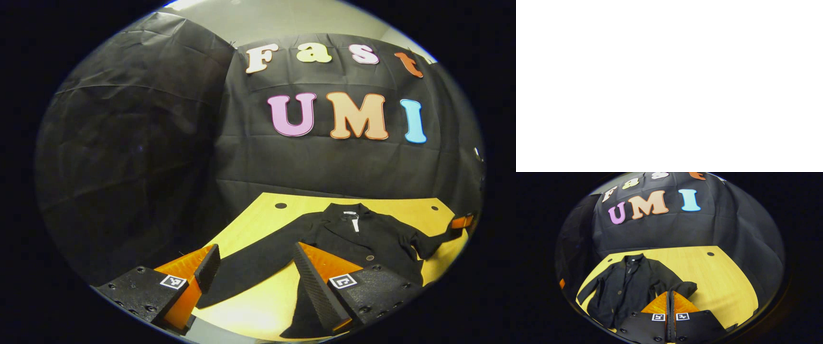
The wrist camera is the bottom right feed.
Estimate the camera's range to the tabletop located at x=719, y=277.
approx. 31.2 cm
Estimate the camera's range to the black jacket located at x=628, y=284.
approx. 31.2 cm
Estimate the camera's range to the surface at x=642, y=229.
approx. 63.9 cm
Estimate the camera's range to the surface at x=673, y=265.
approx. 41.8 cm
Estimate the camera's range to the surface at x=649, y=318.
approx. 6.2 cm
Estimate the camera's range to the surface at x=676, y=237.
approx. 64.7 cm
